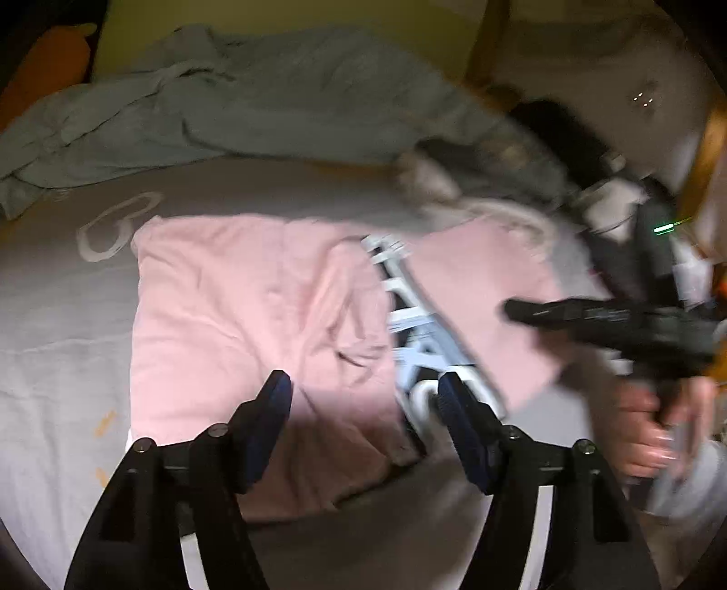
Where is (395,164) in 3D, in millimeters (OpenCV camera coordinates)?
(54, -222, 405)

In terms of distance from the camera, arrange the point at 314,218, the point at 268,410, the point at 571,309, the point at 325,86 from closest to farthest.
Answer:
the point at 268,410
the point at 571,309
the point at 314,218
the point at 325,86

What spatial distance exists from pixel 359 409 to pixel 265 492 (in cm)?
6.4

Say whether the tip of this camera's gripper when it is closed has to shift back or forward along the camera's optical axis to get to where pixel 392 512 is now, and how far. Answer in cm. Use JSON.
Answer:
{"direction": "back", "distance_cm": 2.2}

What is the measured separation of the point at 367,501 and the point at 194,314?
0.134 m

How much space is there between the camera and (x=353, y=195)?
329 mm

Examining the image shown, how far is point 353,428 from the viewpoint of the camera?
13.0 centimetres

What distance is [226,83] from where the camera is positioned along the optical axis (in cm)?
32.5

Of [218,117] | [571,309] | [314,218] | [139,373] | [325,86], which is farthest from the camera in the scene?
[325,86]

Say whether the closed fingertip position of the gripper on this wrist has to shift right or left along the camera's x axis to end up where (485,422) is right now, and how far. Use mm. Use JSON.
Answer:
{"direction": "right", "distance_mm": 40}

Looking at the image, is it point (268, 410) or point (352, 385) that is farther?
point (352, 385)

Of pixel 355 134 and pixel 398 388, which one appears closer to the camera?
pixel 398 388

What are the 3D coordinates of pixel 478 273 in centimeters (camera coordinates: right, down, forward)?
(10.4, -2.6, 23.4)

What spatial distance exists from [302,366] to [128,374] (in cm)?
10.9

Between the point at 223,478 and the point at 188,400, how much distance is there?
7.8 cm

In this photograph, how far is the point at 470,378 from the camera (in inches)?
6.49

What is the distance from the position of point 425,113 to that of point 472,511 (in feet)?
2.030

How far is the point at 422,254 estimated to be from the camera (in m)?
0.239

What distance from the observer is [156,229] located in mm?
147

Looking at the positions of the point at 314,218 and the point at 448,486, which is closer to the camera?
the point at 448,486

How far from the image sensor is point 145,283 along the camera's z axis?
134 mm

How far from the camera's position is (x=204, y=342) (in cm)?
13.0

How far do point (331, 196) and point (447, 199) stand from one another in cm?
13.6

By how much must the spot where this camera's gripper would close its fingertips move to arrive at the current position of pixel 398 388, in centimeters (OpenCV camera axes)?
(2.1, 1.3, 2.0)

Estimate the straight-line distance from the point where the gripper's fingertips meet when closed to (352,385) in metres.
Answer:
0.016

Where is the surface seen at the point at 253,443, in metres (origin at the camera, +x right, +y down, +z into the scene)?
(-0.033, 0.043, 0.073)

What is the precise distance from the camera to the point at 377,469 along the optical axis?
4.73 inches
